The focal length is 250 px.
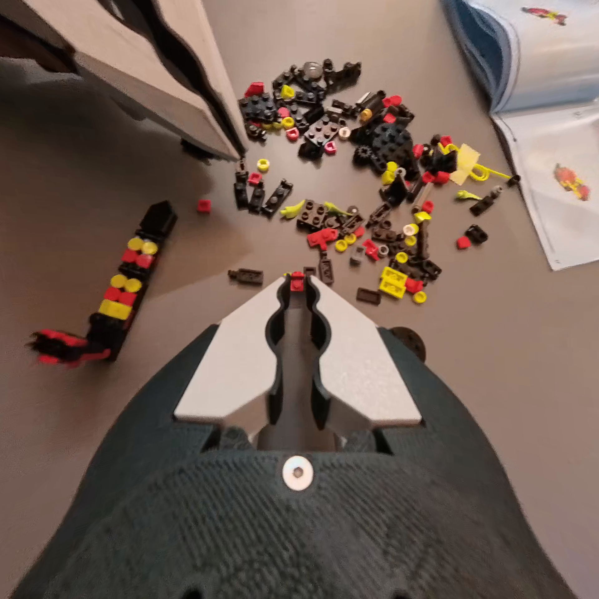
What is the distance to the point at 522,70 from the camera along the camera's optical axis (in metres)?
0.183

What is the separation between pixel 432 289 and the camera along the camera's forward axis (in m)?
0.173

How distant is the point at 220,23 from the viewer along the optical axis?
19.5 centimetres

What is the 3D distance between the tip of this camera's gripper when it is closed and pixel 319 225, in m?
0.039

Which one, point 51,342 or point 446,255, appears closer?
point 51,342

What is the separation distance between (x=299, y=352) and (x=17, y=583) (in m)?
0.180

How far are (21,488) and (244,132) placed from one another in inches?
8.61

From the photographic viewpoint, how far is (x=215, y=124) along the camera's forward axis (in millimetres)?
115

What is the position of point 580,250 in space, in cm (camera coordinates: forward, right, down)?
(18.7, 20.9, -3.7)

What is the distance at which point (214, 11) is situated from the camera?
196 millimetres

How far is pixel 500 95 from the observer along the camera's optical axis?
0.633ft

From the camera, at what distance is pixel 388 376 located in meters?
0.075

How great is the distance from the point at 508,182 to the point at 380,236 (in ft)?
0.382

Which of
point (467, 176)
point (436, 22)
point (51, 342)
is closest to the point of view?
point (51, 342)

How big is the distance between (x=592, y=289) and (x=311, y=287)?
0.217m

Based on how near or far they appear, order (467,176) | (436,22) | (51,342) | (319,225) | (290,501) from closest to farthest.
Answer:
(290,501) < (51,342) < (319,225) < (467,176) < (436,22)

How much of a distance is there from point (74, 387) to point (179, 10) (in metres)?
0.187

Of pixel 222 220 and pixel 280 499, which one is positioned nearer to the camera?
pixel 280 499

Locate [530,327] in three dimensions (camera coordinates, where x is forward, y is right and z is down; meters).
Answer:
(0.174, 0.160, 0.020)

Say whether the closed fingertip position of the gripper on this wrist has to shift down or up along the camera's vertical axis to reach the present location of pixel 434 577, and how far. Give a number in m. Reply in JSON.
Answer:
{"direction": "down", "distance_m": 0.057}

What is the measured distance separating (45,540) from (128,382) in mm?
83

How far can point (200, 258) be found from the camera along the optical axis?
16.2cm

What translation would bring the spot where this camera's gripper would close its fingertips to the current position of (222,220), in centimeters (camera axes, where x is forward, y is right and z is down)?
(1.5, -5.1, -3.8)

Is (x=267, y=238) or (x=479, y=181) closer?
(x=267, y=238)

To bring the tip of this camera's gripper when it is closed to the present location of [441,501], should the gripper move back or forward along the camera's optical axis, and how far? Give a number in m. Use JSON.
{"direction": "back", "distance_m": 0.106}

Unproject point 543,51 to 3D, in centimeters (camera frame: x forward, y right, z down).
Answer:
(18.2, 17.6, -17.9)

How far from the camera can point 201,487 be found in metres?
0.048
